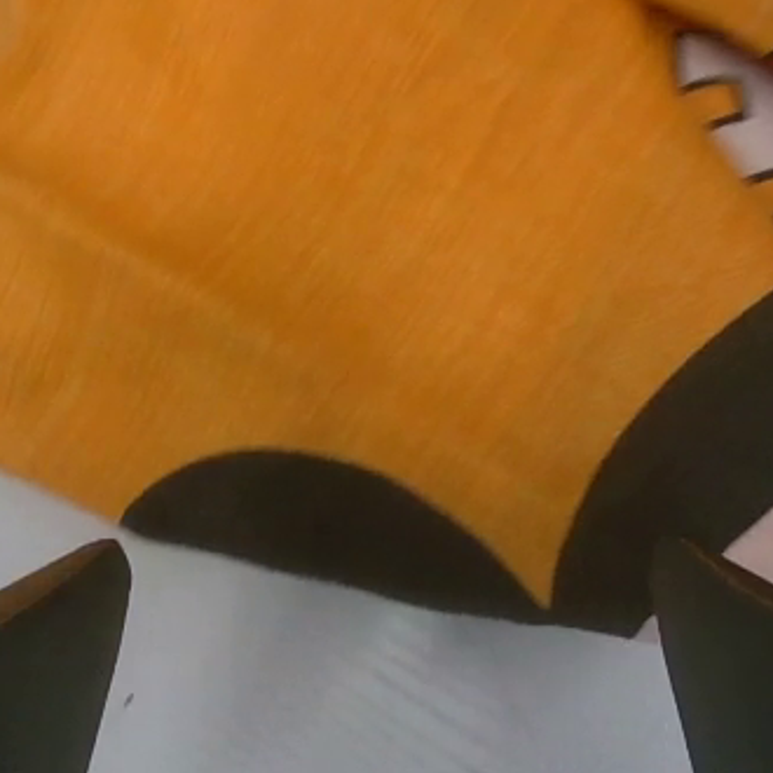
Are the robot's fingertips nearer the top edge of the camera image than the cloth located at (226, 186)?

No.

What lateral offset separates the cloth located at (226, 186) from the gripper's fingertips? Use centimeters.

Maybe 3.9cm left.

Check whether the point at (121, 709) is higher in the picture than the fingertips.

No.

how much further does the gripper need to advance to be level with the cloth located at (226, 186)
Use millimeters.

Looks like 110mm.

